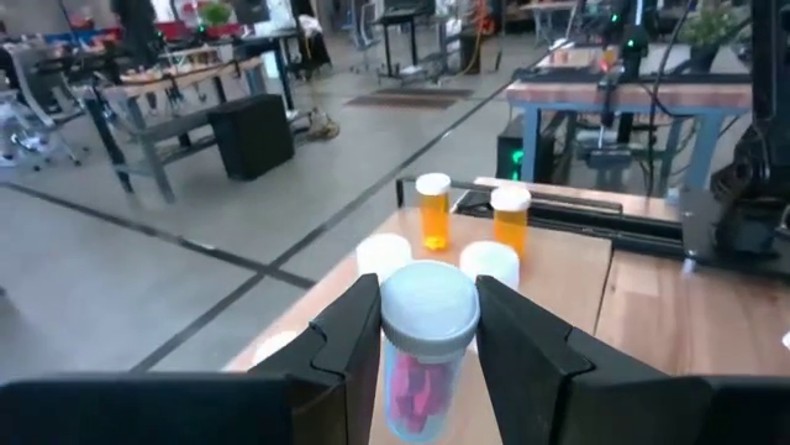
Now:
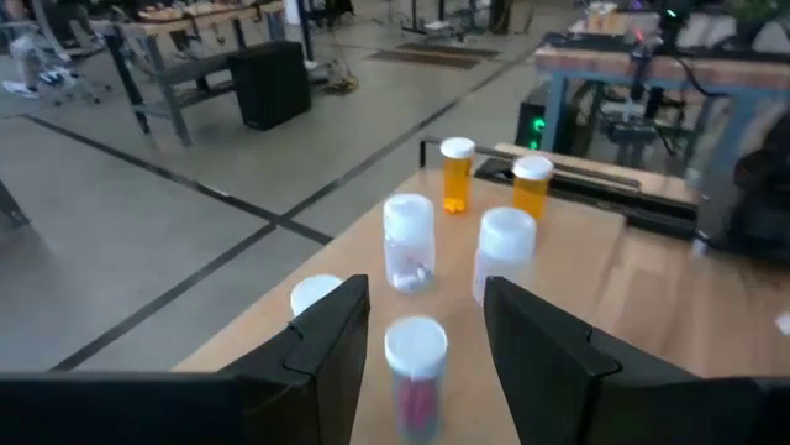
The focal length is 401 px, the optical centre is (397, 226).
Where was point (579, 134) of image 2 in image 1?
[557, 162]
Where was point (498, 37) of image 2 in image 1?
[470, 77]
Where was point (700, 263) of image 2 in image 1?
[692, 282]
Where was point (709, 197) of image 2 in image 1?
[690, 214]
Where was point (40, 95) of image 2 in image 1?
[17, 162]
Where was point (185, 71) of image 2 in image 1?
[167, 128]
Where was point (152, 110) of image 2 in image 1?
[135, 169]
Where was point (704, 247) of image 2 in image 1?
[693, 265]
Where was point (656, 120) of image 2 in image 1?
[629, 144]
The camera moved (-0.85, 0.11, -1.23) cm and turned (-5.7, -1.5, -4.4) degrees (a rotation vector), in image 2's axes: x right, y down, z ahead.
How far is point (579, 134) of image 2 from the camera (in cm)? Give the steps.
In image 1: (557, 162)
Lens distortion: small
Corrected for the turn = (557, 162) rotated by (5.7, 1.5, 4.4) degrees = (579, 133)
Shift in y = 133 - 134 = -1 px, too small to triangulate
Depth by eye ≈ 224.9 cm
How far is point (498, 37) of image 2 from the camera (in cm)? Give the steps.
In image 1: (470, 77)
Lens distortion: small
Corrected for the turn = (470, 77) rotated by (5.7, 1.5, 4.4) degrees = (498, 36)
Shift in y = 36 - 37 = -1 px, too small to triangulate
Depth by eye ≈ 466.1 cm
